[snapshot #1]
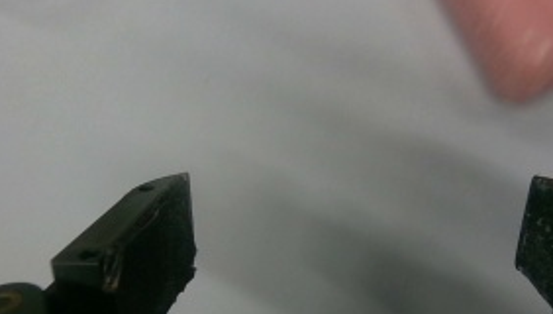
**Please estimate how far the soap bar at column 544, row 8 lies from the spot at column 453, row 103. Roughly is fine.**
4 centimetres

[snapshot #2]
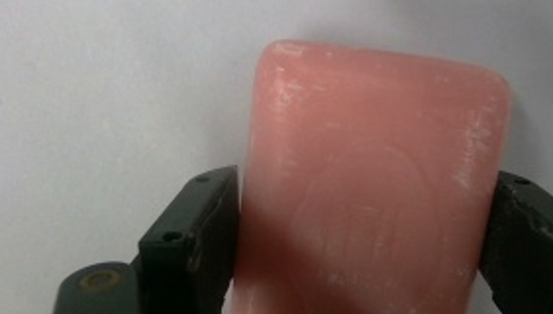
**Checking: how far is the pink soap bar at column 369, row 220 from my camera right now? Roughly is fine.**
8 centimetres

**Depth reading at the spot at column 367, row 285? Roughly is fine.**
8 centimetres

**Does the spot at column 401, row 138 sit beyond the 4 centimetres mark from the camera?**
yes

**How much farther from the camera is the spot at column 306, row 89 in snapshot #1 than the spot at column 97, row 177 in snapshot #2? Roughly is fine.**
5 centimetres

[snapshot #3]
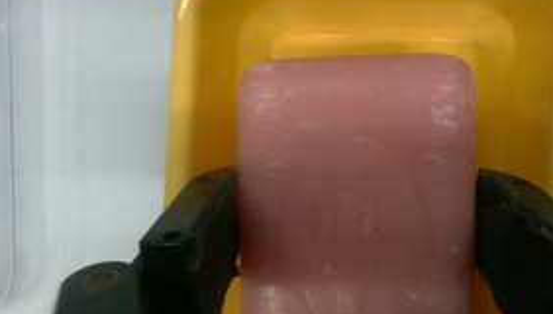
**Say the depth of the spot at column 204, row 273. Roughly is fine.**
7 centimetres

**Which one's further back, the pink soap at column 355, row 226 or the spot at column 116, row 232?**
the spot at column 116, row 232

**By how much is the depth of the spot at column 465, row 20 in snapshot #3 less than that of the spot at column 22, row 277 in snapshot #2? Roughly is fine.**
2 centimetres

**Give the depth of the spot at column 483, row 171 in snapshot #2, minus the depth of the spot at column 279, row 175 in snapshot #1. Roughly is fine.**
-8 centimetres

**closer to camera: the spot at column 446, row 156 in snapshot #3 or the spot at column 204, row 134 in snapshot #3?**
the spot at column 446, row 156 in snapshot #3

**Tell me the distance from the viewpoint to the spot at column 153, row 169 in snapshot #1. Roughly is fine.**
17 centimetres

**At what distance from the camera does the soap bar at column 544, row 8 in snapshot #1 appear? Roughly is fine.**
13 centimetres

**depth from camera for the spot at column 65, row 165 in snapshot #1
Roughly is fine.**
18 centimetres

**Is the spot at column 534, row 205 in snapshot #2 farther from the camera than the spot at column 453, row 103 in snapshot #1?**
no

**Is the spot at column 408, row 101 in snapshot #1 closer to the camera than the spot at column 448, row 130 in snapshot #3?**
no

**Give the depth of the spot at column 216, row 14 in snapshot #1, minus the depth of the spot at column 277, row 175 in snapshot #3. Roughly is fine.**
10 centimetres

